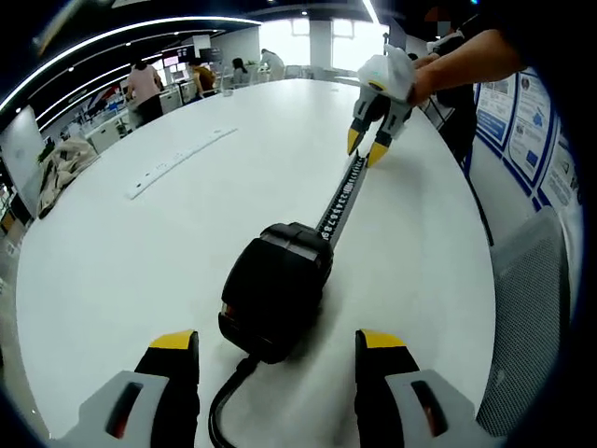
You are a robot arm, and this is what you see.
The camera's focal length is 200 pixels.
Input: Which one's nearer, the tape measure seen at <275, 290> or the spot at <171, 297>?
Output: the tape measure seen at <275, 290>
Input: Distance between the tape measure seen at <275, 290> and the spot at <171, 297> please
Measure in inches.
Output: approx. 5.3 in
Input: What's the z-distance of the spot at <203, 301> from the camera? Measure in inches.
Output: approx. 6.4 in
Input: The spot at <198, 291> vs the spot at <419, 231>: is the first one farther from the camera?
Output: no
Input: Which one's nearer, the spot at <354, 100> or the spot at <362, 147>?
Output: the spot at <362, 147>
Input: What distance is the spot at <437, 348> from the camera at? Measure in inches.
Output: approx. 4.9 in
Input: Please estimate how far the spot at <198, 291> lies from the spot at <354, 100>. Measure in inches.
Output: approx. 39.7 in
